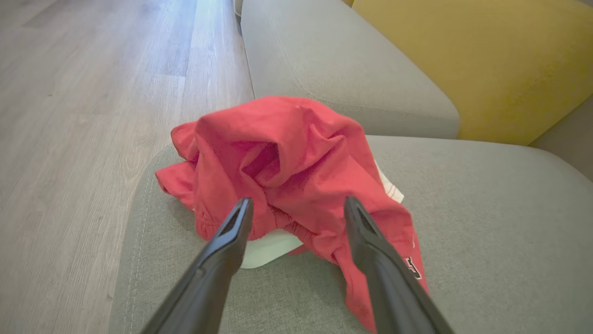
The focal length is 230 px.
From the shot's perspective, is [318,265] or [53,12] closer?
[318,265]

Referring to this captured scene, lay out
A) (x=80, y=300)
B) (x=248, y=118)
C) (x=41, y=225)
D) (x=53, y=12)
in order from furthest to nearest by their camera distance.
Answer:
(x=53, y=12) → (x=41, y=225) → (x=80, y=300) → (x=248, y=118)

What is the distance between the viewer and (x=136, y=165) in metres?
0.667

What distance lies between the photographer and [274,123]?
0.485ft

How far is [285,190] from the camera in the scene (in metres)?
0.173

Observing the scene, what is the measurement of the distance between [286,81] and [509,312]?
0.547 m

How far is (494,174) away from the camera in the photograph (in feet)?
1.431

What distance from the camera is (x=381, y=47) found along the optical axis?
810 mm

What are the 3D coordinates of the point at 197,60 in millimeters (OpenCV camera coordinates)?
(-486, -529, 1131)

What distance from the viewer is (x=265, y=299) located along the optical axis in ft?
0.642

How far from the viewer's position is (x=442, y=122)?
25.59 inches

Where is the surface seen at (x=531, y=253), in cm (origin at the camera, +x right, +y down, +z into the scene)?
(33.4, 12.3, 31.6)

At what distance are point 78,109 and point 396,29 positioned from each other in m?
1.230

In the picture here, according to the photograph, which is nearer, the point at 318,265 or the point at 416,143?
the point at 318,265

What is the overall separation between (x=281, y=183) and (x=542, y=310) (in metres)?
0.354

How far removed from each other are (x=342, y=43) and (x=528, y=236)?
65.6cm

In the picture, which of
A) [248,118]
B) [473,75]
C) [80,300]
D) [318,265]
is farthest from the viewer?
[473,75]

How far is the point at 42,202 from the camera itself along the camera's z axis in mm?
533

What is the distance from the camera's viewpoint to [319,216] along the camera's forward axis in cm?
16.7

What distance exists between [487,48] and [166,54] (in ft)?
4.182

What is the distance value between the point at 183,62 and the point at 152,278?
3.753 feet

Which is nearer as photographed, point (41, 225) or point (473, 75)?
point (41, 225)

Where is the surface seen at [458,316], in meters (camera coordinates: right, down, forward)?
(0.163, 0.149, 0.226)
